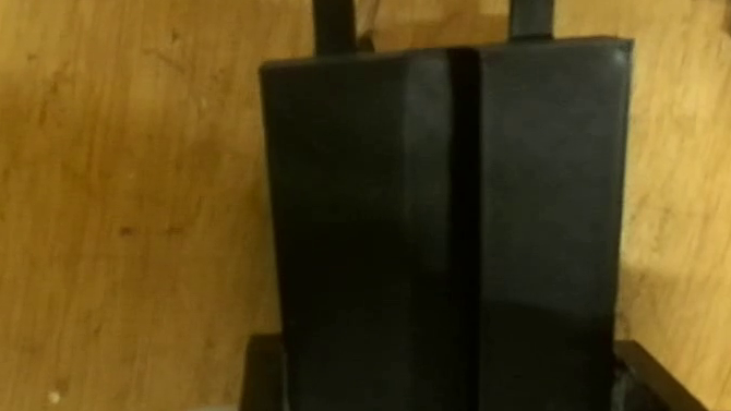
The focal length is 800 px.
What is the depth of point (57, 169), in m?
0.18
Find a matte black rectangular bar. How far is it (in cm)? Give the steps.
Pixel: (553, 82)
Endpoints: (482, 294), (616, 295)
Size in the image = √((616 - 482)² + (295 - 294)²) = 134 px
Actual size ≈ 2.5 cm
Depth = focal length × actual size / size in the image = 800 × 2.5 / 134 = 14.9 cm
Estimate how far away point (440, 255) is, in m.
0.15
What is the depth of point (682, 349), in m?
0.19
